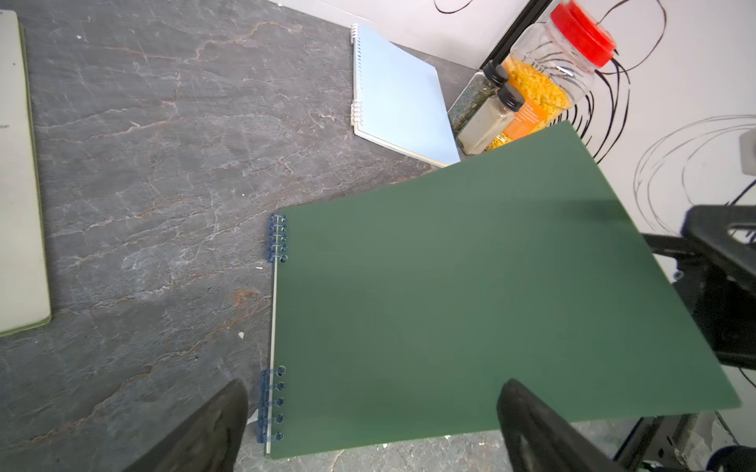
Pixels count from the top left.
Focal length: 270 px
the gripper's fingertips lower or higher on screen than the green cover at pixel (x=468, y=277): lower
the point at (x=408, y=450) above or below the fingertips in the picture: below
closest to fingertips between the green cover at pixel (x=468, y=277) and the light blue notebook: green cover
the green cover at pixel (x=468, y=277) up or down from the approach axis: down
